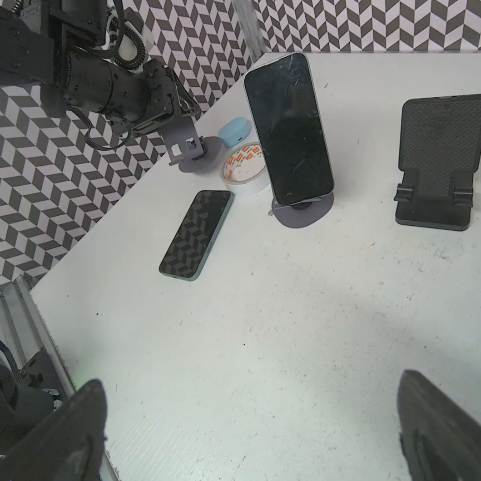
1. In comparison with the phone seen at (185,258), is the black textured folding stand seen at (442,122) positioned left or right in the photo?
right
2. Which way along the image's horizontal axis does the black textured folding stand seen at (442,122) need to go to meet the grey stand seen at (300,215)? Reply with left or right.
left
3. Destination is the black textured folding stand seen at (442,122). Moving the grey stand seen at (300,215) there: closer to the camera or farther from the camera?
closer
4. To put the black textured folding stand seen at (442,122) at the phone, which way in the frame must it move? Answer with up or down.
down
